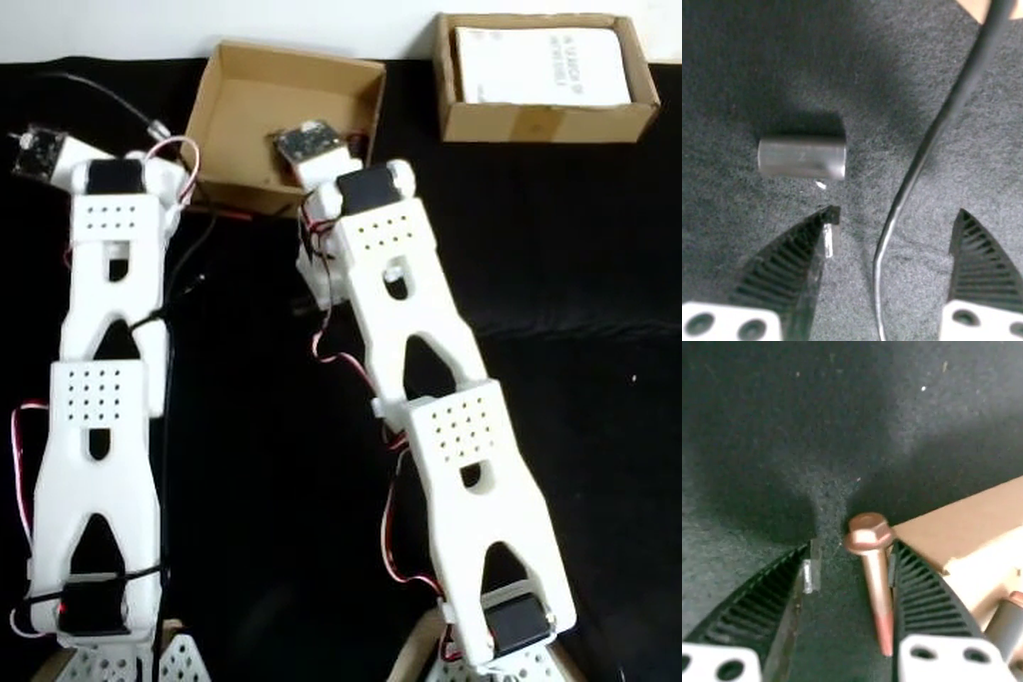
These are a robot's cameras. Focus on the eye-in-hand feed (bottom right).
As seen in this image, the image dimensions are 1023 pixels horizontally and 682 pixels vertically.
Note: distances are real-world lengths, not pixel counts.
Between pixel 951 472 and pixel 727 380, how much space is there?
0.318ft

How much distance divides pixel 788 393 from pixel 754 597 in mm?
64

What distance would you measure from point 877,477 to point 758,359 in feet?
0.193

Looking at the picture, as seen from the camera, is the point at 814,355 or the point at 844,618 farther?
the point at 844,618

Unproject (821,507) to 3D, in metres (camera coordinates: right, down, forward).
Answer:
(-0.012, -0.001, 0.121)

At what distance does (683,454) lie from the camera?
97 mm

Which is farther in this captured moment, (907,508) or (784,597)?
(907,508)

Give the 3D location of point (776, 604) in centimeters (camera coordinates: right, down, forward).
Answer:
(-2.1, 2.6, 9.2)

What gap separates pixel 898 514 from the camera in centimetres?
13.8

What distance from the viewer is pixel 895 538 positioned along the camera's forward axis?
0.131m

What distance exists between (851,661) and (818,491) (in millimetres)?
86

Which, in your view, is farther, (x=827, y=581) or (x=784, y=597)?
(x=827, y=581)

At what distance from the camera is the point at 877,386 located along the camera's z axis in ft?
0.377

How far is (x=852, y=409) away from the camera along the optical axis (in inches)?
4.48

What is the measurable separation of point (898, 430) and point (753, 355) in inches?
2.28

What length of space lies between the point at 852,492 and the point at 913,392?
0.044 m

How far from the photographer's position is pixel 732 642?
0.251 feet

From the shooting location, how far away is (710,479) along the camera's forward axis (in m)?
0.102

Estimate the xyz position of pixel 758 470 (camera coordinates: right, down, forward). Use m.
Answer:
(-0.031, -0.014, 0.107)

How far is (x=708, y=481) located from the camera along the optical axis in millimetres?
102

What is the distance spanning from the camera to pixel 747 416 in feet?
0.329
